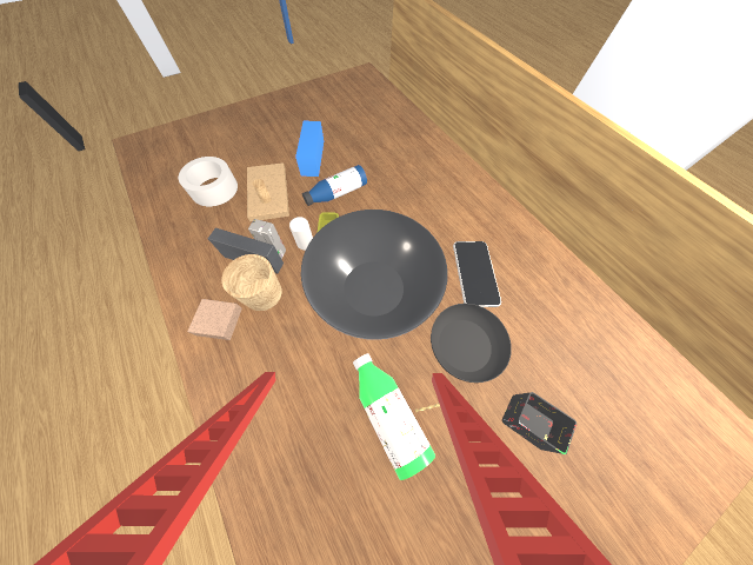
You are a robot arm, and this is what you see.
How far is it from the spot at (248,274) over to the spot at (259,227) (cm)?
about 9.4 cm

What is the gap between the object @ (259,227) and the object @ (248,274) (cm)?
about 3.9 cm

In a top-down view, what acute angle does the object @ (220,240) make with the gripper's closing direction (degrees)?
about 18 deg

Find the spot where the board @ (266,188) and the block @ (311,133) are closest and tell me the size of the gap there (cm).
about 3.7 cm

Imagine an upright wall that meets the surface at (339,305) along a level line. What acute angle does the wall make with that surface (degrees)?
about 51 deg

